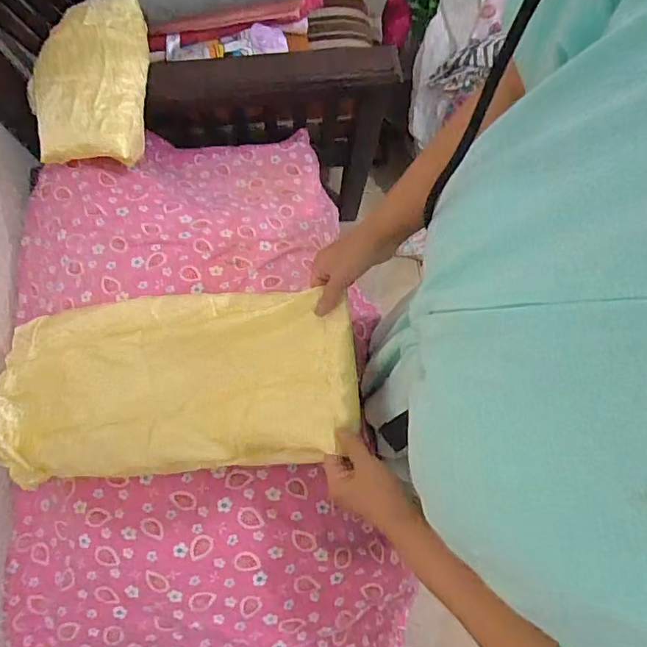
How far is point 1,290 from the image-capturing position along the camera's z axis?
72.9cm

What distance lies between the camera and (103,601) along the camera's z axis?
0.618 metres

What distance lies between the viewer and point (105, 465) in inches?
23.07

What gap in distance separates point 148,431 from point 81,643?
296mm

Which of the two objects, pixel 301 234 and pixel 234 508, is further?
pixel 301 234

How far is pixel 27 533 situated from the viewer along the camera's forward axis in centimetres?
68.5

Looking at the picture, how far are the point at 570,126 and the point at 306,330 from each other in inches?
14.76

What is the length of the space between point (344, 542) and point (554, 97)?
0.586m

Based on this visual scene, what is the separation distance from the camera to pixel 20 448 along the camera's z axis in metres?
0.599

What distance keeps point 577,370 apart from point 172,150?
0.818m

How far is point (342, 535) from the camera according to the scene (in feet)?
2.165

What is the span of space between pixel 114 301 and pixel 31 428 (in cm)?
18.4

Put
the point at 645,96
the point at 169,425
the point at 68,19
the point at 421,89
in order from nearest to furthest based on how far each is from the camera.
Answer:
the point at 645,96 → the point at 169,425 → the point at 68,19 → the point at 421,89

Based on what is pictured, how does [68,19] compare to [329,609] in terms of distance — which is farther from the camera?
[68,19]

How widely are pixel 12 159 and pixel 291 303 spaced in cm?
57.5

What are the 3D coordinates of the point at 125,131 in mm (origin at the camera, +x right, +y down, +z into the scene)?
(-289, -279, 702)

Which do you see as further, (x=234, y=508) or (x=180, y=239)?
(x=180, y=239)

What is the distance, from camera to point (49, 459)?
0.595 meters

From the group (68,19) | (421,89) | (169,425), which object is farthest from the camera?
(421,89)

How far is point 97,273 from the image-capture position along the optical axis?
684 millimetres

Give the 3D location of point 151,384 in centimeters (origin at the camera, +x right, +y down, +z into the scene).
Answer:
(-20.9, 7.4, 60.0)

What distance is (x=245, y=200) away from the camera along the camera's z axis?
800 mm

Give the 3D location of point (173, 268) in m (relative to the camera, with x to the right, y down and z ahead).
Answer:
(-0.210, -0.077, 0.683)
